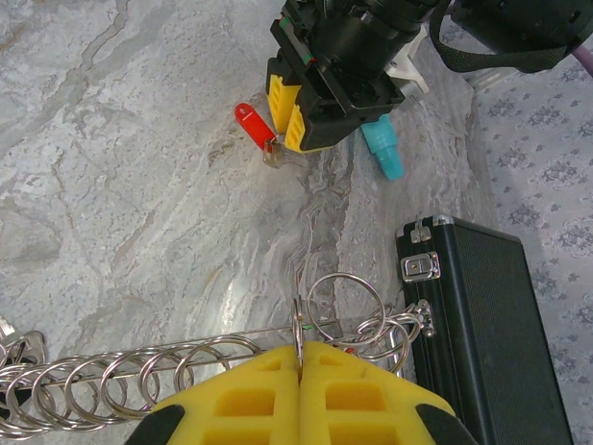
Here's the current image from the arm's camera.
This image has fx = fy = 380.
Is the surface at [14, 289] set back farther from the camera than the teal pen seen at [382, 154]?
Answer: No
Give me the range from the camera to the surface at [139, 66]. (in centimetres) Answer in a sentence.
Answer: The distance between the lens and the surface at [139, 66] is 26.7 centimetres.
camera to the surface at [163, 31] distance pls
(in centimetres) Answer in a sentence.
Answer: The camera sees the surface at [163, 31] at a depth of 28.9 centimetres.
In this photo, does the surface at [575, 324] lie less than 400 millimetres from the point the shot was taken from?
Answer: No
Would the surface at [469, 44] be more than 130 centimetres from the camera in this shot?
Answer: No
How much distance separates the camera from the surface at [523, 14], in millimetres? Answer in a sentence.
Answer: The surface at [523, 14] appears at a camera distance of 193 millimetres.
